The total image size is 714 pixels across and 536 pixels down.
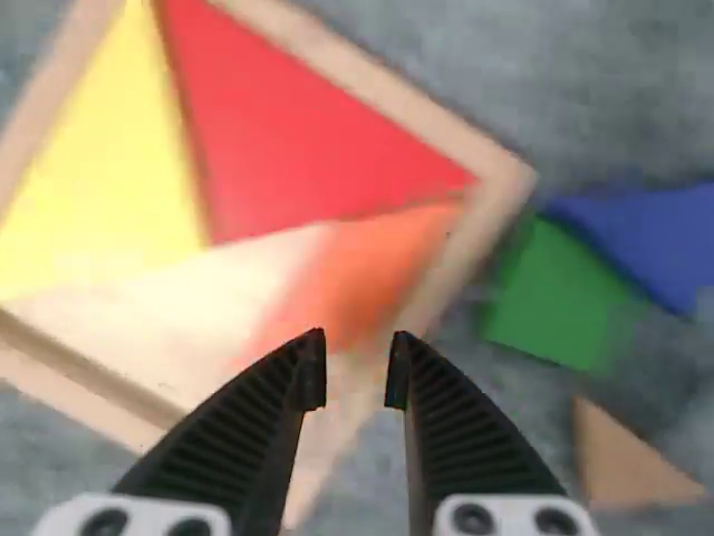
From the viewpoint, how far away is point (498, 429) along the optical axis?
93 mm

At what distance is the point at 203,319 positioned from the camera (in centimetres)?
14.5

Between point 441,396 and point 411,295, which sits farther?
point 411,295

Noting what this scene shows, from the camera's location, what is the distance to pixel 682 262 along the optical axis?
0.130 m

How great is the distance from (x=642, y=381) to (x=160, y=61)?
0.159m

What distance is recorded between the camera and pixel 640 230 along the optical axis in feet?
0.423

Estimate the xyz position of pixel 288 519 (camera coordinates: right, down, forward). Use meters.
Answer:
(-0.018, 0.074, 0.146)

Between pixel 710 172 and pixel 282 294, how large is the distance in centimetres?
12.2

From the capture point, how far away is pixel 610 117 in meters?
0.138

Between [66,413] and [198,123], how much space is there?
0.290 ft

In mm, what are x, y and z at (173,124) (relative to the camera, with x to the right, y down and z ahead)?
(-46, -35, 131)

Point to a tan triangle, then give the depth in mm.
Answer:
(625,463), 141 mm

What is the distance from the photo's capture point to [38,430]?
15.2cm

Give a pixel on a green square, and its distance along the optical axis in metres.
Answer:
(551,295), 0.138 metres

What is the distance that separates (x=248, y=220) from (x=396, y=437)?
0.254 feet

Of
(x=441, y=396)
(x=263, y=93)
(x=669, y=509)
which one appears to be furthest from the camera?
(x=669, y=509)

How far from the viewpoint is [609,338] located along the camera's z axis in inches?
5.49

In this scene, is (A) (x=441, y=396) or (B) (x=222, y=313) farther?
(B) (x=222, y=313)

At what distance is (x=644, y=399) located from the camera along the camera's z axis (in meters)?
0.148
